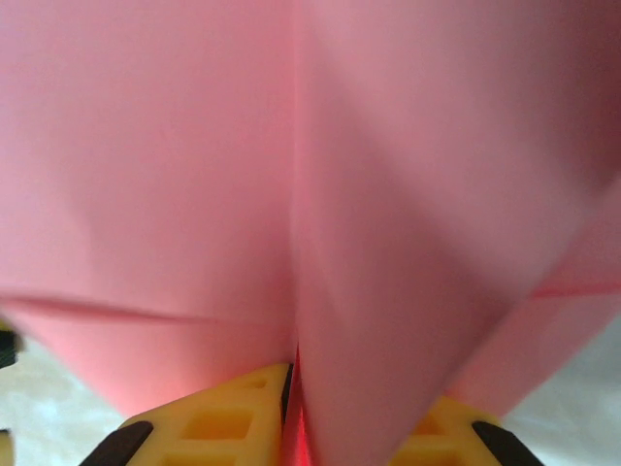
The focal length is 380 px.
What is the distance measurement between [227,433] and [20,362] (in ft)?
0.31

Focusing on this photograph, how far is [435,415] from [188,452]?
41mm

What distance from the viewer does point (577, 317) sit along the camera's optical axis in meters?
0.07

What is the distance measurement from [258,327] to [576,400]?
0.07 meters

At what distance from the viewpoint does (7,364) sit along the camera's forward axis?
119mm

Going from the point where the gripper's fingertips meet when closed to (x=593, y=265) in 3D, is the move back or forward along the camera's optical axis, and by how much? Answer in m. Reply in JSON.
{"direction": "back", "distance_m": 0.020}

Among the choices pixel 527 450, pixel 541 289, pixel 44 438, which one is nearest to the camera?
pixel 527 450

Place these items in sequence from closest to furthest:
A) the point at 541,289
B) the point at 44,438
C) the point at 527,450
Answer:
the point at 527,450 → the point at 541,289 → the point at 44,438

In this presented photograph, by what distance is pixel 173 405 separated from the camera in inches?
2.73

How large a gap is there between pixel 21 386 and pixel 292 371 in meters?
0.10

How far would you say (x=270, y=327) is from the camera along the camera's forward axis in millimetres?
94

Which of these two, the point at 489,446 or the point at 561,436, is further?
the point at 561,436

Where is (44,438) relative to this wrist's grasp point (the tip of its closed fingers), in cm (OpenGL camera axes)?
(-9.5, -3.6, -4.1)

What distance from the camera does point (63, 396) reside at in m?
0.12

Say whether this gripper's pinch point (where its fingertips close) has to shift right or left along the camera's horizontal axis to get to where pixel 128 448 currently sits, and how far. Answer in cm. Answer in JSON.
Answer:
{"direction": "left", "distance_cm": 2.8}

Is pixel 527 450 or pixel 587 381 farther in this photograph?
pixel 587 381

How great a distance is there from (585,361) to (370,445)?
51mm

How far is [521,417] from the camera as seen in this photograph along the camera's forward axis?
0.09m

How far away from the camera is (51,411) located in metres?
0.13

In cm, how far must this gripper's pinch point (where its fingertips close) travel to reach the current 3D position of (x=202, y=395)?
3.0

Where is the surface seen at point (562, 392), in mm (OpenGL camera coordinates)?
(54, -33, -80)

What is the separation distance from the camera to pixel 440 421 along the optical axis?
0.06m

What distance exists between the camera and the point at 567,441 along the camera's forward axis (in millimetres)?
84

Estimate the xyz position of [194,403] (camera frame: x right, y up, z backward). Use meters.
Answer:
(-0.022, -0.031, -0.070)

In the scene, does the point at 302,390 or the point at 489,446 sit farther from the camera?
the point at 302,390

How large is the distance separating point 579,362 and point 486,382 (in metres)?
0.02

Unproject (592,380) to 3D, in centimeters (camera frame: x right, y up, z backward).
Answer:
(5.8, -2.9, -7.8)
